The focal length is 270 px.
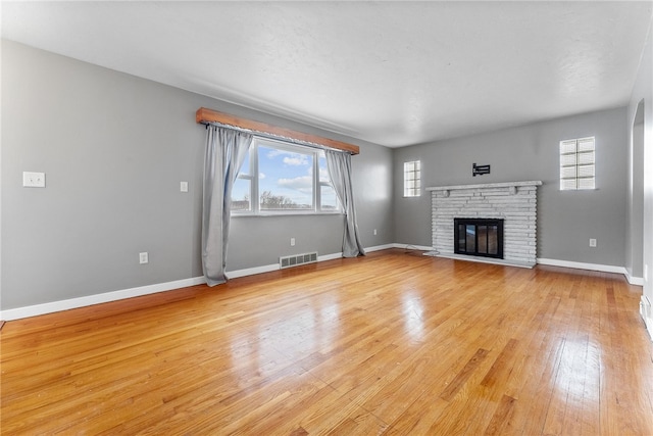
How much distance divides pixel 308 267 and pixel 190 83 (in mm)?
2977

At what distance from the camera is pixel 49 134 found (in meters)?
2.50

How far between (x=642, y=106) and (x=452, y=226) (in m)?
3.06

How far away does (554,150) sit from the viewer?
14.5 feet

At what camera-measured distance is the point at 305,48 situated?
95.6 inches

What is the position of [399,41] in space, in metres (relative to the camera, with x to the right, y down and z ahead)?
(0.63, -1.51, 2.34)

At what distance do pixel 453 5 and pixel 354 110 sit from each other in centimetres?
213

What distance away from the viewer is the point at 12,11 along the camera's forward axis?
200cm

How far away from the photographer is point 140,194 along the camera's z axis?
298 cm

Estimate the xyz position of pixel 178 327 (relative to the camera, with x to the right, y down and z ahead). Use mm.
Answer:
(-1199, 881, 2201)

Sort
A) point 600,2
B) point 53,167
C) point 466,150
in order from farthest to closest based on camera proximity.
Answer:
point 466,150 > point 53,167 > point 600,2

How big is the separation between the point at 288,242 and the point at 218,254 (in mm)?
1216

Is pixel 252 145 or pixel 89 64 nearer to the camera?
pixel 89 64

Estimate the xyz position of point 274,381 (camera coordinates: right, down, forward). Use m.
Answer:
(-0.28, 0.90, 1.50)

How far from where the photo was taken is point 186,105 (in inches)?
130

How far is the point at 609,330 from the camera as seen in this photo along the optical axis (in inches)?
82.0

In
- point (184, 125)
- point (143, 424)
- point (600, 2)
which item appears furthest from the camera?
point (184, 125)

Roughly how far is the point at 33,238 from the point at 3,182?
51cm

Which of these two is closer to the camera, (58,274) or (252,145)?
(58,274)

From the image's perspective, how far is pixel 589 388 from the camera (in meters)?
1.42

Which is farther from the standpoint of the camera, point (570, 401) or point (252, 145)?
point (252, 145)

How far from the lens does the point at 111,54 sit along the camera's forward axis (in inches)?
100

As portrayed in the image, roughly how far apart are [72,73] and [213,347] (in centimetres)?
290
